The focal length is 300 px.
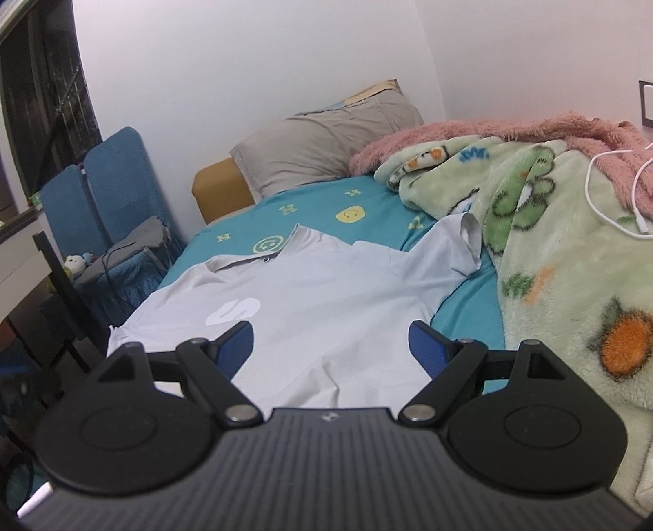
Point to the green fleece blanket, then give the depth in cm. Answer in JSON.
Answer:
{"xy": [571, 266], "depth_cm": 21.7}

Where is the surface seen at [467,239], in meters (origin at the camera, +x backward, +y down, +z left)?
(-0.394, -0.019, -0.188)

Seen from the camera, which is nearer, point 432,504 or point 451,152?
point 432,504

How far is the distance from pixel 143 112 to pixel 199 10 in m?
0.525

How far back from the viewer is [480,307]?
34.6 cm

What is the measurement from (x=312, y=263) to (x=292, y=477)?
0.488 m

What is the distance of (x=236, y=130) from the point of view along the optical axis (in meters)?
1.135

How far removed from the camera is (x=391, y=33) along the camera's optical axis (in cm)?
100.4

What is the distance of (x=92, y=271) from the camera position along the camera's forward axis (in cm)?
90.9

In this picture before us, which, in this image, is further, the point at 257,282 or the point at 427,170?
the point at 427,170

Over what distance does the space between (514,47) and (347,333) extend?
82.0cm

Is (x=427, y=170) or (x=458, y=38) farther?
(x=458, y=38)

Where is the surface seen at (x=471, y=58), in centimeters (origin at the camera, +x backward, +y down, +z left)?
(-78.9, -65.6, -46.7)

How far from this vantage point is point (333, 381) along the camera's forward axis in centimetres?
30.2

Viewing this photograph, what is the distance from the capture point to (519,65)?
57.9cm

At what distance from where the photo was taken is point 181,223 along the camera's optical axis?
4.271ft

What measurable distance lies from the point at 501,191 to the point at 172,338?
569 mm

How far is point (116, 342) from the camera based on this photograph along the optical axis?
46.4 cm
